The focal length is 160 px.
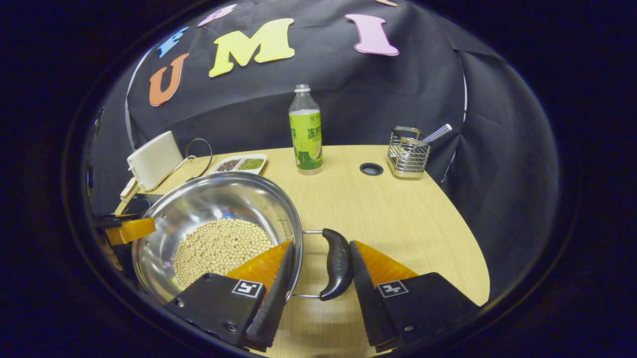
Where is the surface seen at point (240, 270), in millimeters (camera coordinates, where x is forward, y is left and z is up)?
(88, 57, -70)

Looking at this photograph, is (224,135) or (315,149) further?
(224,135)

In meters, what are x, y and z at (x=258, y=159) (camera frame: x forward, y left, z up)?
(0.406, 0.167, 0.073)

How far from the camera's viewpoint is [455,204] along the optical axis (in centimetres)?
61.2

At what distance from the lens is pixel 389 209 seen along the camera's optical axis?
0.255 metres

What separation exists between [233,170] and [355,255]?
1.191 ft

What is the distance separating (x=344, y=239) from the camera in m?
0.142

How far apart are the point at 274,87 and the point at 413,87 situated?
1.839 ft

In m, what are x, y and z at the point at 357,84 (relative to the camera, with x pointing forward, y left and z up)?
(0.471, -0.138, 0.415)

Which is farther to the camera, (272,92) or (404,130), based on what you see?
(272,92)

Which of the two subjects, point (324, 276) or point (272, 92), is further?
point (272, 92)

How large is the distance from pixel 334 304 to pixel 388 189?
0.829ft

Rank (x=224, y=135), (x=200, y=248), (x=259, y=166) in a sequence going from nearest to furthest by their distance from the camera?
1. (x=200, y=248)
2. (x=259, y=166)
3. (x=224, y=135)

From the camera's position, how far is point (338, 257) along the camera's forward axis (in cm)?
12.0

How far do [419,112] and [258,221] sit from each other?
0.739m

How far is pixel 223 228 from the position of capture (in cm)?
21.6

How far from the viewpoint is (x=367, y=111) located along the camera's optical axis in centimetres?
53.8

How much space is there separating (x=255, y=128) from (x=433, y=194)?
2.038 ft

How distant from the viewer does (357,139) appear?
2.007ft

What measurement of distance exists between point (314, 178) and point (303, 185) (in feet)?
0.105

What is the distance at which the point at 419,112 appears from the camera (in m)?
0.531

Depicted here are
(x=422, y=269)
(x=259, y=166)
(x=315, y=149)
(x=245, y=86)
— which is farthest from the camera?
(x=245, y=86)

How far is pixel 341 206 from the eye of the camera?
0.271 metres
